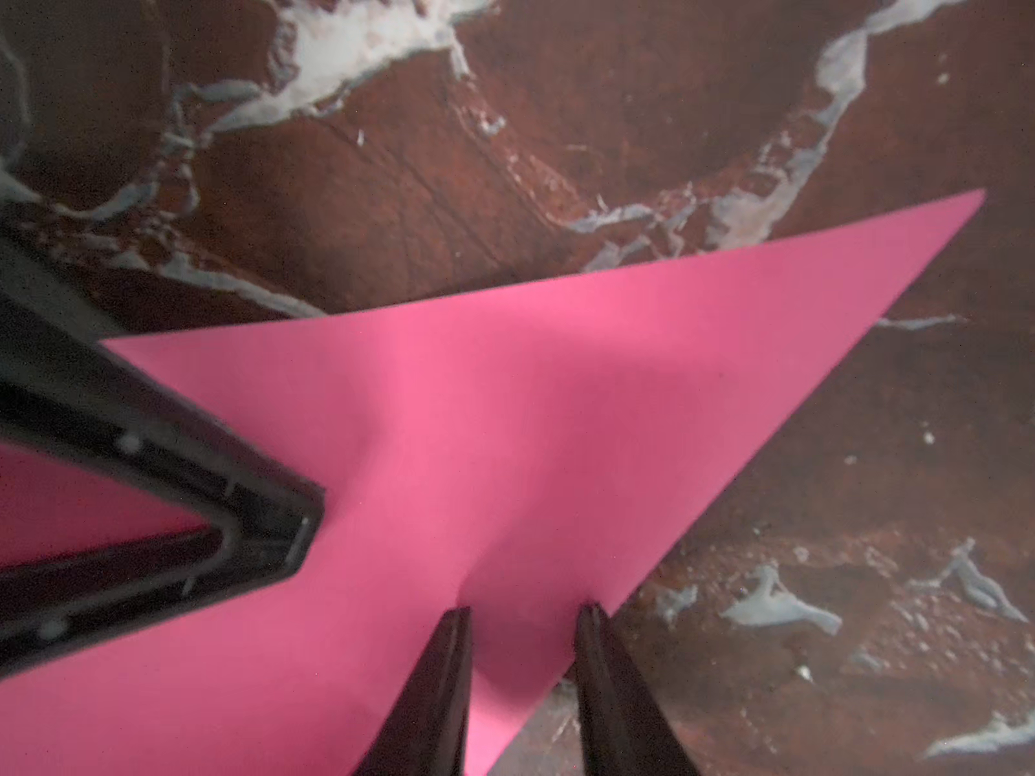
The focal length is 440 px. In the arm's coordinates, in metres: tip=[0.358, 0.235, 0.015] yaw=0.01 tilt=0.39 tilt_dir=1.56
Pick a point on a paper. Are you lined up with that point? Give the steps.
Paper: pixel (521, 432)
Where the gripper would land: (523, 627)
Offset right in the picture: about -0.001 m
Offset up in the picture: about 0.041 m
Picture right, in the arm's axes = (cos(yaw), sin(yaw)) = (cos(0.01), sin(0.01)) = (1.000, 0.010)
Picture up, in the arm's axes = (-sin(yaw), cos(yaw)) = (-0.010, 1.000)
Move = offset right * picture right + offset up * picture up = -0.001 * (1.000, 0.010) + 0.041 * (-0.010, 1.000) = (-0.001, 0.041) m
Goal = tip + move = (0.358, 0.235) + (-0.001, 0.041) = (0.357, 0.276) m
Length of the move = sqrt((-0.001)^2 + 0.041^2) = 0.041 m
Lined up (within 0.02 m)? 0.041 >= 0.02, so no
